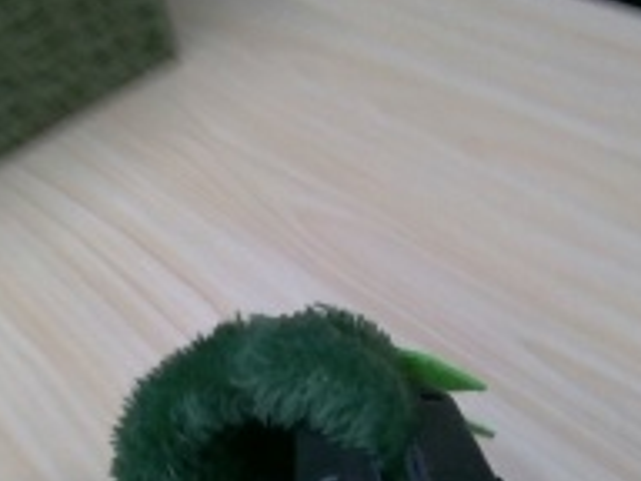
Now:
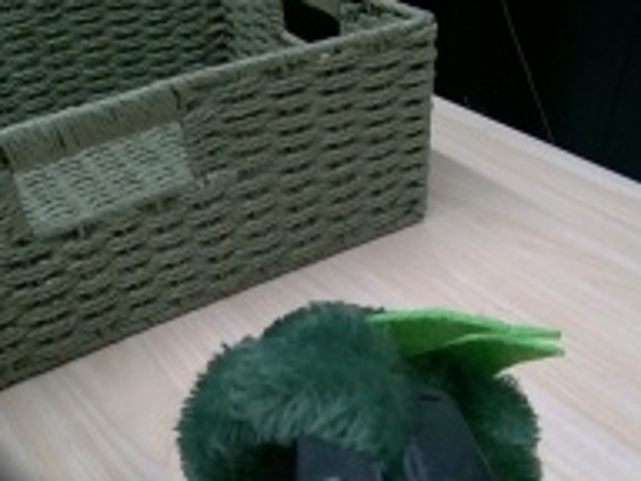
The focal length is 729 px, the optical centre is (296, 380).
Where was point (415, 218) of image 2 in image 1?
[162, 58]
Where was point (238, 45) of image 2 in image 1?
out of view
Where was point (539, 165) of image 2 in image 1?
out of view
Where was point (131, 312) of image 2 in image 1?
out of view
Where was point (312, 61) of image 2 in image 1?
out of view
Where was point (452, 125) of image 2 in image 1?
out of view
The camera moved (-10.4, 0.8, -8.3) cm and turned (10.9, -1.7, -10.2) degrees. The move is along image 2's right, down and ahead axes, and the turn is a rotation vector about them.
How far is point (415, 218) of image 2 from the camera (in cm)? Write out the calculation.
Match in image 1: (162, 58)
Lens distortion: small
Corrected for the turn = (162, 58) rotated by (-10.9, 1.7, 10.2) degrees = (235, 198)
Parallax in x = 235 - 415 = -180 px
Pixels from centre = 235 - 296 = -61 px
Depth = (focal length * move right - pixels from centre * move ahead) / parallax = (729 * (-10.4) - (-61) * (-8.3)) / (-180) = (-7581.6 - 506.3) / (-180) = -8087.9 / (-180) = 44.9 cm
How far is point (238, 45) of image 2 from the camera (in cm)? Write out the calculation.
Match in image 1: out of view, so can't triangulate
Depth ~ 58.2 cm
